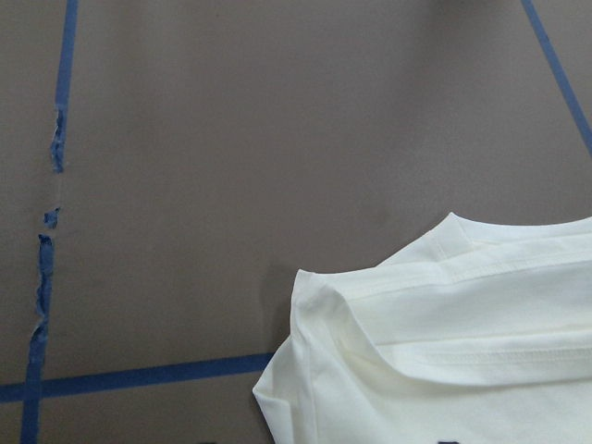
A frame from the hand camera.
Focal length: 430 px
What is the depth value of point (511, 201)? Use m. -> 0.307
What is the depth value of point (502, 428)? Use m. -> 0.243
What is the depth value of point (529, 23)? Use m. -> 0.378
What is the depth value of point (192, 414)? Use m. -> 0.244
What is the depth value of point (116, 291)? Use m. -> 0.269
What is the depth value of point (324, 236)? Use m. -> 0.290
